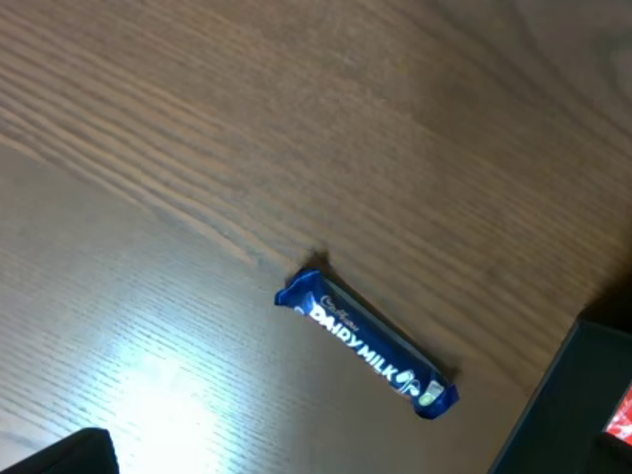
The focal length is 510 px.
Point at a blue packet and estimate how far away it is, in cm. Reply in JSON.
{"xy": [313, 293], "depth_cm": 33.5}
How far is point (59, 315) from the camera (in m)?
0.352
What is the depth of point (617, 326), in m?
0.378
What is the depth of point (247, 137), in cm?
34.6
